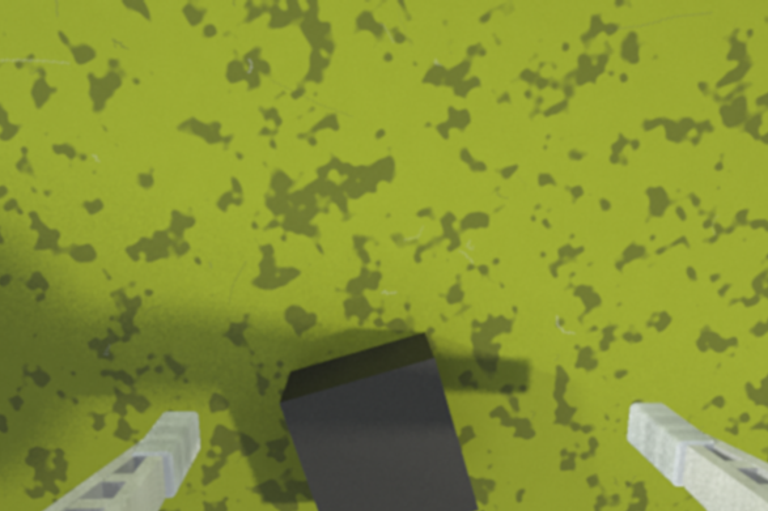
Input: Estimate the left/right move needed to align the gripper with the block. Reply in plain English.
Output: Relative to the jaws, the side-to-side position of the block is 0.8 cm to the left.
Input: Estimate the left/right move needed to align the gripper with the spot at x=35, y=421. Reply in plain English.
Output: Relative to the jaws, the side-to-side position of the spot at x=35, y=421 is 9.4 cm to the left.
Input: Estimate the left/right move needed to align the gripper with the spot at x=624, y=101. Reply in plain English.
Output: Relative to the jaws, the side-to-side position of the spot at x=624, y=101 is 4.9 cm to the right.
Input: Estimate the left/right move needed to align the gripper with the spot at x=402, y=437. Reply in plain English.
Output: Relative to the jaws, the side-to-side position of the spot at x=402, y=437 is 0.2 cm to the left.
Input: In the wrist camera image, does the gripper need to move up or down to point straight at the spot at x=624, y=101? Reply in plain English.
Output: To face the spot at x=624, y=101 head-on, the arm should shift in its camera frame up.
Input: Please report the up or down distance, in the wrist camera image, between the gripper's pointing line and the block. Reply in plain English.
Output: Viewed through the wrist-mounted camera, the block is displaced vertically from the gripper's boresight by 0.7 cm down.
